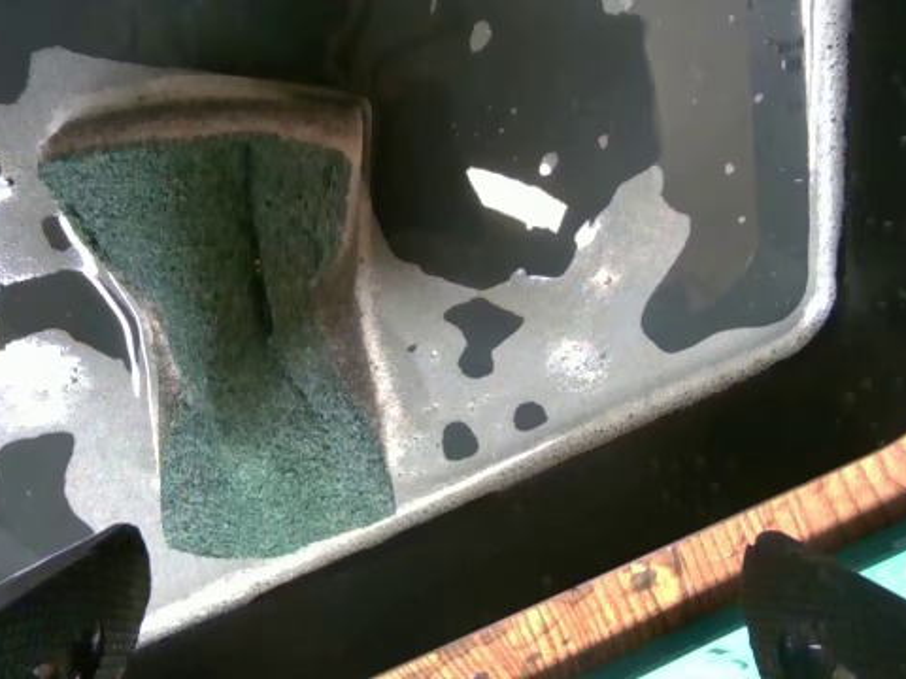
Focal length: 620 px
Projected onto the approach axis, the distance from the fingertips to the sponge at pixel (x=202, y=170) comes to 25 mm.
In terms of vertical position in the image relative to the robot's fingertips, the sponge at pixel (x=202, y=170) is further up.
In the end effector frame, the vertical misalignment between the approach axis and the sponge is 54 mm up.
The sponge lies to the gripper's left.
